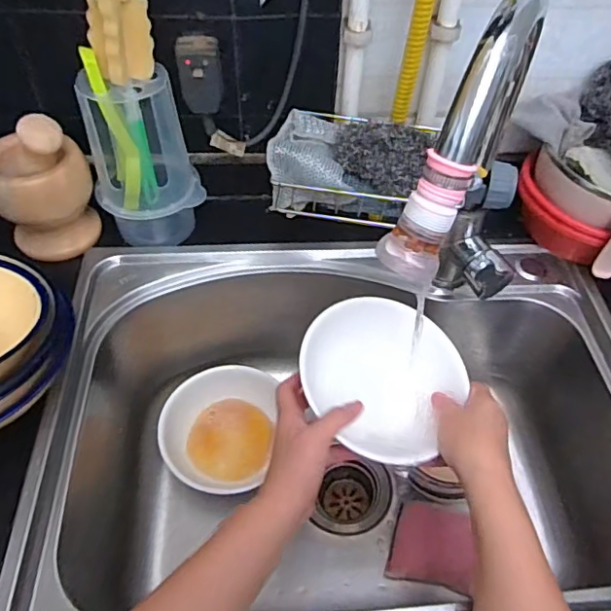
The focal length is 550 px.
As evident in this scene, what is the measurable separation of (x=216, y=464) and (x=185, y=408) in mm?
79

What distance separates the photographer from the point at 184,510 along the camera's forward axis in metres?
0.622

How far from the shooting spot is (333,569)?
61.5cm

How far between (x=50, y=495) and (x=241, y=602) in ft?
0.633

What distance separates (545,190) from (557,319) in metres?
0.150

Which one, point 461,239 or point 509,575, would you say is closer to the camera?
point 509,575

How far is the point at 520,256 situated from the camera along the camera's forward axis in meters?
0.651

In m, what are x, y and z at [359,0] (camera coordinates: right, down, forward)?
(0.052, -0.290, 0.527)

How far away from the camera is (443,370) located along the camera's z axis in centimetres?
53.5

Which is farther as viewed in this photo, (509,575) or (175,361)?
(175,361)

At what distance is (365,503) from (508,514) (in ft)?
1.128

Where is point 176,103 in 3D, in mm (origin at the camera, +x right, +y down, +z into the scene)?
(-134, -209, 579)

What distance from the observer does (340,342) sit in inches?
21.52

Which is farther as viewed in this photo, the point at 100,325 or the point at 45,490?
the point at 100,325

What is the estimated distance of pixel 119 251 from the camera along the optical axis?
0.631m

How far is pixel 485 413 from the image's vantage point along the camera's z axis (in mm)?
464

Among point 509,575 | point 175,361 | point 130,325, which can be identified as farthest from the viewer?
point 175,361

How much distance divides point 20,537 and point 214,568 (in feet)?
0.565

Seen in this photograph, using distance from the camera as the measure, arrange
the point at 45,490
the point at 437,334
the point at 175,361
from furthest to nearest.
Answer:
the point at 175,361 > the point at 437,334 > the point at 45,490

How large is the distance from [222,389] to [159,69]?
1.240ft

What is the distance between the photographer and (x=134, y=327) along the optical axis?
61.0cm

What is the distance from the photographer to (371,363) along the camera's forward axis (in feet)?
1.796

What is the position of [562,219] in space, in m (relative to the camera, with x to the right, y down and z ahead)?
(0.287, -0.096, 0.606)
